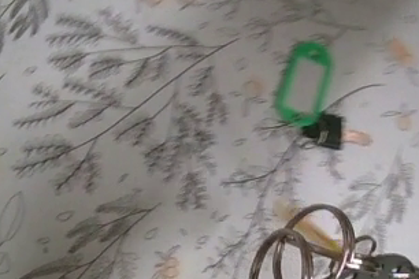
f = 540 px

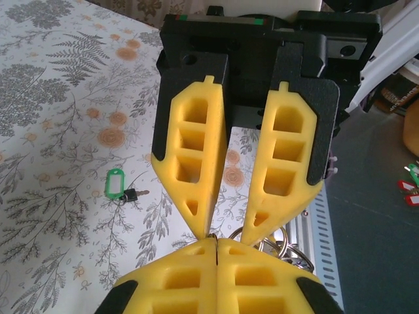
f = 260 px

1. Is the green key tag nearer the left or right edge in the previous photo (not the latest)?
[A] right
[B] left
A
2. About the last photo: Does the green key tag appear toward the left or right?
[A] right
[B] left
B
